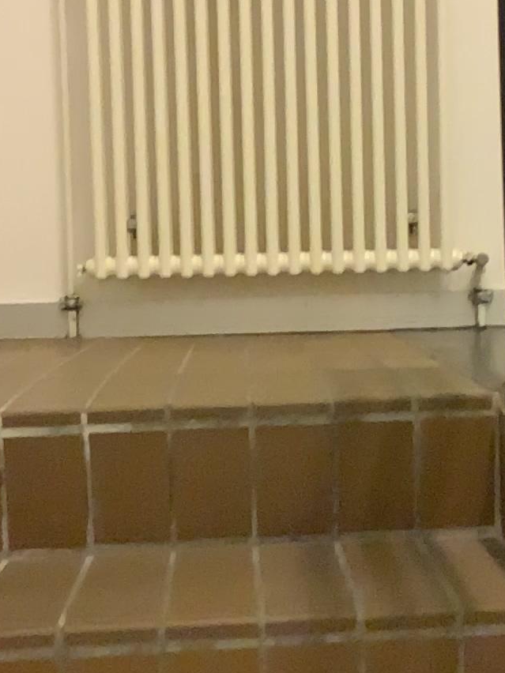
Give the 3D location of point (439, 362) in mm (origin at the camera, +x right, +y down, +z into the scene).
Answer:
(291, 42, 1944)

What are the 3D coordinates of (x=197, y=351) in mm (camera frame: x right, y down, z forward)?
(-89, 24, 2037)

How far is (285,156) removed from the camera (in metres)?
2.69

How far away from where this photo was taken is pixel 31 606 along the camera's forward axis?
1.39m

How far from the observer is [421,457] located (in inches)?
63.5

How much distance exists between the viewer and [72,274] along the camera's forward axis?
2.80m

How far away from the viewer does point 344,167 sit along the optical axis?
2.70 meters

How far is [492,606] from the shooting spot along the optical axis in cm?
137

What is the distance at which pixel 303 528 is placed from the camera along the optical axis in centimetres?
162

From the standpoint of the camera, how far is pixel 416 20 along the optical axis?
2.64 m

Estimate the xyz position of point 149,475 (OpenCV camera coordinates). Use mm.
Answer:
(-130, 176, 1611)

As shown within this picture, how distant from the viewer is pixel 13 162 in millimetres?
2792
